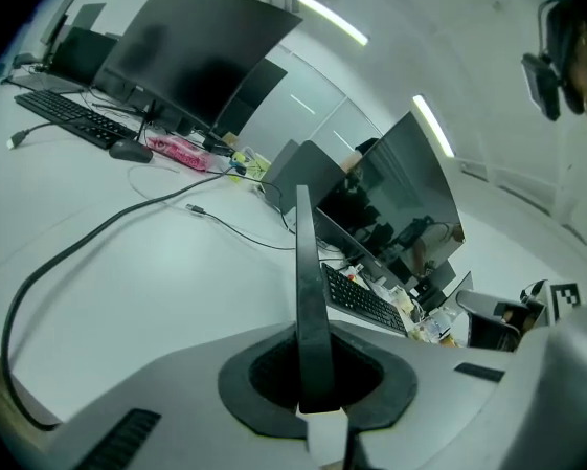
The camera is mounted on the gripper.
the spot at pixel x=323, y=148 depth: 100.2 in.
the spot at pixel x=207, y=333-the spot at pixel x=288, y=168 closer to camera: The spot at pixel x=207, y=333.
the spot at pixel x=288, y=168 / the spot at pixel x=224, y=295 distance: 16.4 in.
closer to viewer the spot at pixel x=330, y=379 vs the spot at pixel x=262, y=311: The spot at pixel x=330, y=379.
